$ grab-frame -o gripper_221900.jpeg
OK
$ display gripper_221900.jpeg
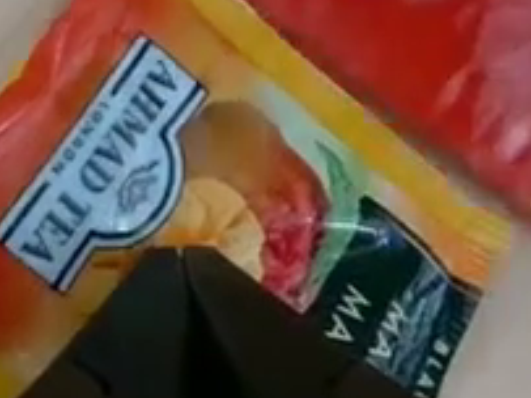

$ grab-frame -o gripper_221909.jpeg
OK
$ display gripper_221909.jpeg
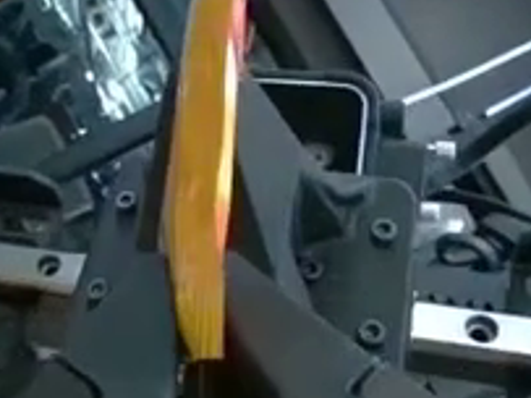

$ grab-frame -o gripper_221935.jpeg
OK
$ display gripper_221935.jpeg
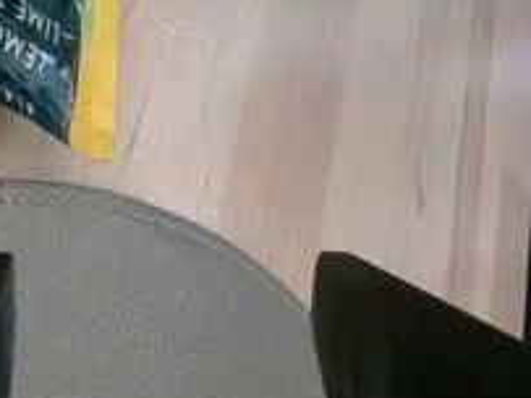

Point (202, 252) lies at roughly 20 centimetres from the camera.
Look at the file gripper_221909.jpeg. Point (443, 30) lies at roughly 335 centimetres from the camera.
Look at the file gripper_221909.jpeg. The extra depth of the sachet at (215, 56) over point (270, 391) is 2 centimetres.
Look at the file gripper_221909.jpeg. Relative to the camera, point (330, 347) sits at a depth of 8 centimetres.
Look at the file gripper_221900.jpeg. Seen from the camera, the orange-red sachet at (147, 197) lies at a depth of 11 centimetres.
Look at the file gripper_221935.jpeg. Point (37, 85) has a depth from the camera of 14 centimetres.
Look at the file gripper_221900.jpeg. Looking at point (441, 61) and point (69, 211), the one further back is point (441, 61).
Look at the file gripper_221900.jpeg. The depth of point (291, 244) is 12 centimetres.
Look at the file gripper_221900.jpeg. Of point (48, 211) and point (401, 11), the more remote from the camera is point (401, 11).
